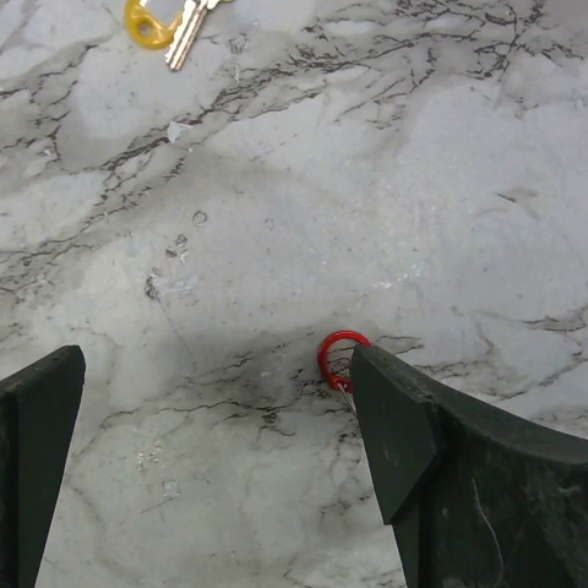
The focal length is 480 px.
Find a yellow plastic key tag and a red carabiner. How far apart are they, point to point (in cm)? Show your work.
Yellow plastic key tag: at (153, 25), depth: about 19.4 cm
Red carabiner: at (341, 382), depth: about 19.1 cm
Offset in the image plane: about 16.3 cm
Depth offset = 19.4 - 19.1 = 0.3 cm
Distance = sqrt(offset in the image plane^2 + depth offset^2) = sqrt(16.3^2 + 0.3^2) = 16.3 cm
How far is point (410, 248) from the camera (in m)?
0.188
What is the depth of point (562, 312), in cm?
18.3
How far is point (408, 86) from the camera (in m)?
0.187
